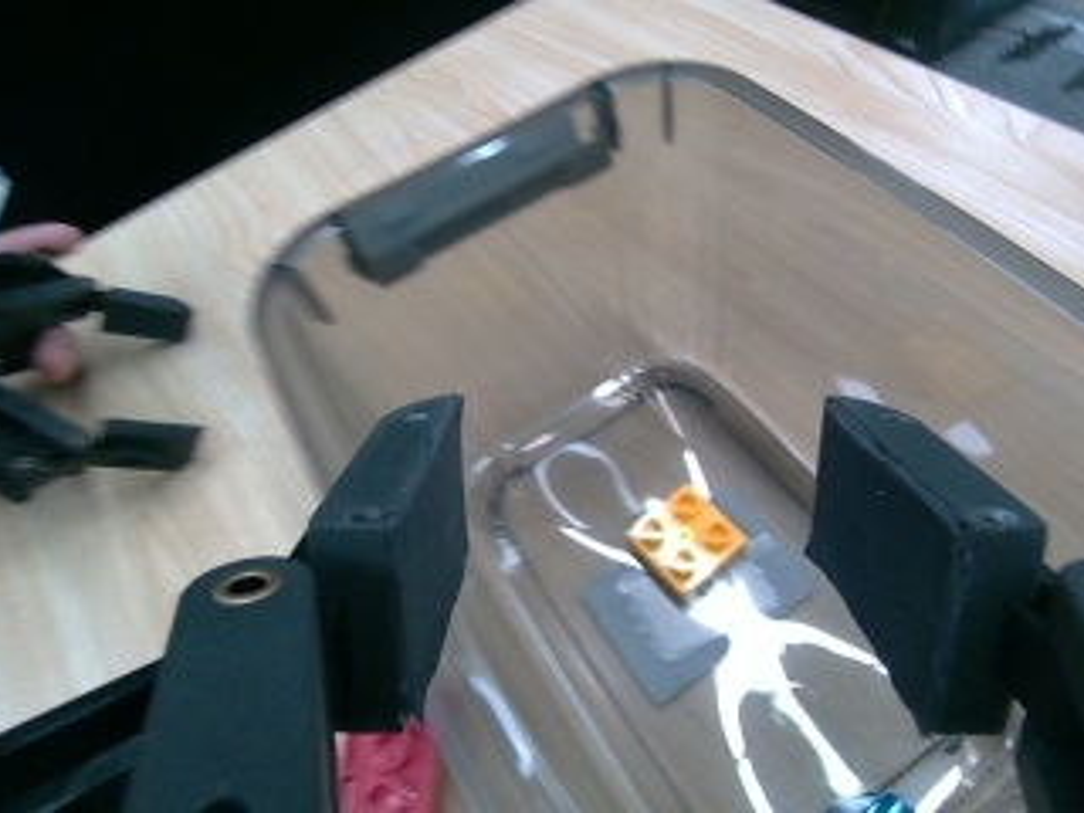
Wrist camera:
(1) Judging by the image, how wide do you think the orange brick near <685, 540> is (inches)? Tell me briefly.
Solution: 1.3 in wide.
